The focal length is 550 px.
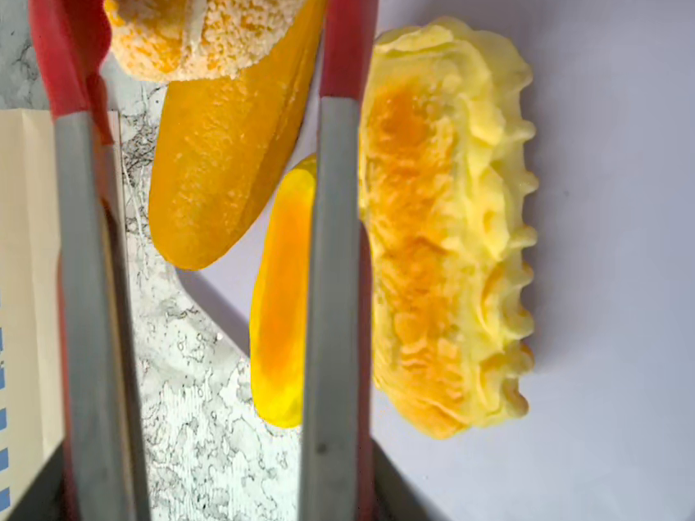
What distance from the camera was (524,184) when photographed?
20.4 centimetres

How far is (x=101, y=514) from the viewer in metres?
0.071

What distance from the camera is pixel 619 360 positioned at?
229 millimetres

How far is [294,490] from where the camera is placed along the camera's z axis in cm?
33.4

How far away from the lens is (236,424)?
353 mm

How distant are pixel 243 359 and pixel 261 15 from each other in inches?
10.19

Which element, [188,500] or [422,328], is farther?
[188,500]

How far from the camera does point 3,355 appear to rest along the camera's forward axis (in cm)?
31.5

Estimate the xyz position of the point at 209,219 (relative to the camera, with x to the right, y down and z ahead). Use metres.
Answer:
(-0.072, -0.020, 0.276)

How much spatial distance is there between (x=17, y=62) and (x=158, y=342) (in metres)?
0.293

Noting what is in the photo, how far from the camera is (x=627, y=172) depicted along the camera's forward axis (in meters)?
0.215

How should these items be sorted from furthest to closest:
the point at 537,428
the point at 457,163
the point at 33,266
the point at 33,266, the point at 537,428, the point at 457,163

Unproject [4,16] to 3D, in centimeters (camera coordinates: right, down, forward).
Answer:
(-33.4, -22.0, 45.4)

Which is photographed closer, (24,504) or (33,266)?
(24,504)

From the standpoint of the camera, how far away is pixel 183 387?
376 millimetres

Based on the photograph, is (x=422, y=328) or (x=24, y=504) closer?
(x=24, y=504)

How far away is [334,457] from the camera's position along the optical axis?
0.076m

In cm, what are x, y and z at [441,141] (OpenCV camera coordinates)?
(3.1, -4.0, 20.0)

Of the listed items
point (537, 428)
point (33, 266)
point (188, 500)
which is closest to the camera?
point (537, 428)

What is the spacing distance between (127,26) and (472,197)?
13.3 centimetres

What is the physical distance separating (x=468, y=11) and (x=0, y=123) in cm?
27.2

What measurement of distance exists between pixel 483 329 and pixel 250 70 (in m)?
0.137

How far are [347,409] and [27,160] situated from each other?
0.323 meters
